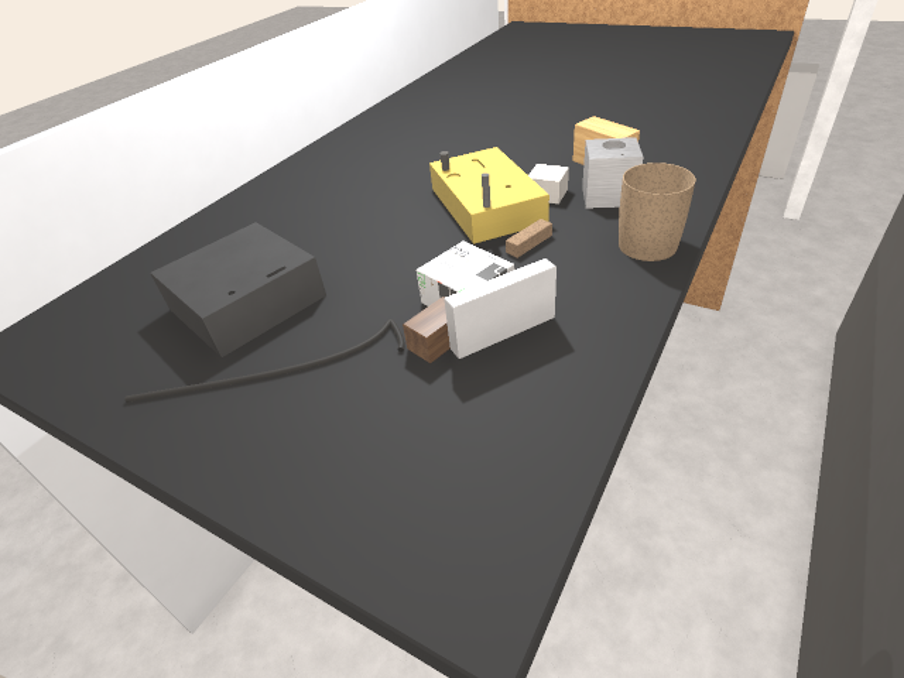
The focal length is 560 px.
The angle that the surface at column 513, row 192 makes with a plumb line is 89°.
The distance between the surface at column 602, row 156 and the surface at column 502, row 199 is 13 centimetres.
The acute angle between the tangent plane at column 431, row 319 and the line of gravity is 90°.
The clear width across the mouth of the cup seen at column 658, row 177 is 7 centimetres.
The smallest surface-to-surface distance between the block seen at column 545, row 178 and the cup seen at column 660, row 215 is 10 centimetres.
